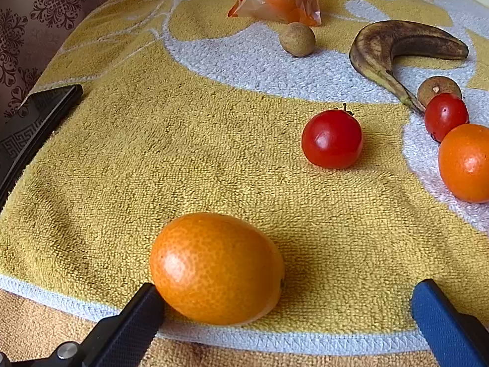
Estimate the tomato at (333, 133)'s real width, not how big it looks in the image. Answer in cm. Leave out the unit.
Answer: 2.9
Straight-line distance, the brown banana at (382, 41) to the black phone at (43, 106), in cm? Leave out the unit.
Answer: 26.4
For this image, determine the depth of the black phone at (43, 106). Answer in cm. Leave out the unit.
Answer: 17.8
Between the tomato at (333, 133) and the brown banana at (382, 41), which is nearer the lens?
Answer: tomato
